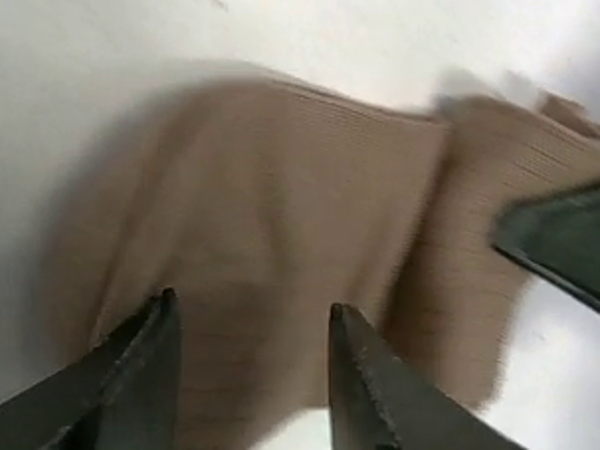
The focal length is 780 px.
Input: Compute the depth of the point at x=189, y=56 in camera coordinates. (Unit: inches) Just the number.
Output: 6.0
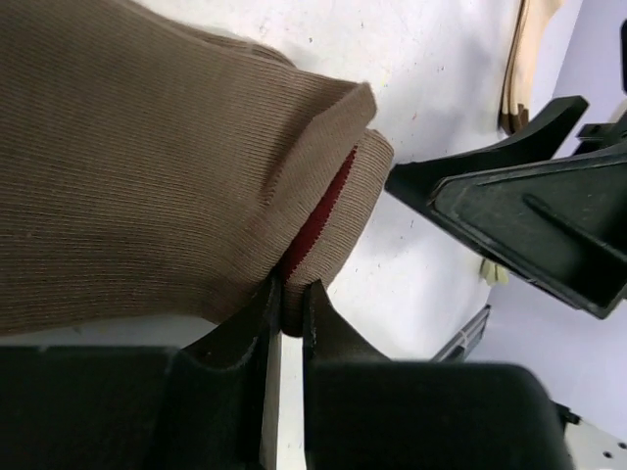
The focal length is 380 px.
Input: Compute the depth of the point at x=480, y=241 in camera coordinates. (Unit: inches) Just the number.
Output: 5.8
